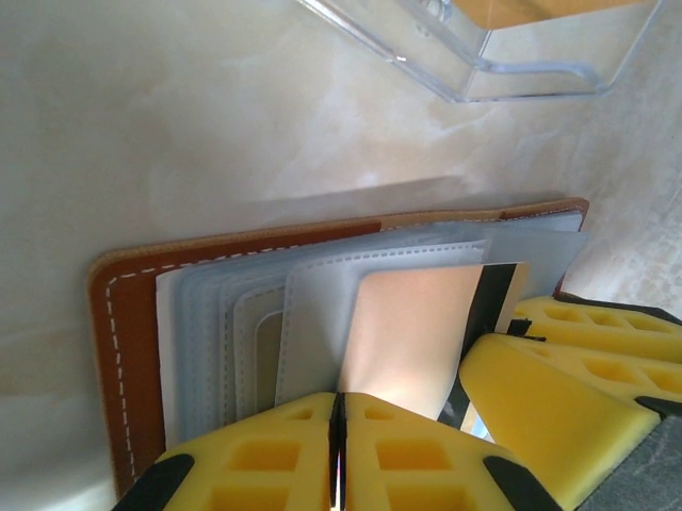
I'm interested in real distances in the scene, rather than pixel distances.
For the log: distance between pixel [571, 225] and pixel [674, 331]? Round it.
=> approx. 4cm
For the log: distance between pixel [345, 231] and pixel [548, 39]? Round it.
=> approx. 8cm
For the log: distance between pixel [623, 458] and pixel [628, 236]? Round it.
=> approx. 17cm
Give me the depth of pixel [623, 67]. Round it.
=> approx. 14cm
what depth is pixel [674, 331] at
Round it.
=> approx. 12cm
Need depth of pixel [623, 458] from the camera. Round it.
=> approx. 8cm
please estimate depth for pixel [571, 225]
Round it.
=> approx. 14cm
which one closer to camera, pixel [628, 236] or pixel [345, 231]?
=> pixel [345, 231]
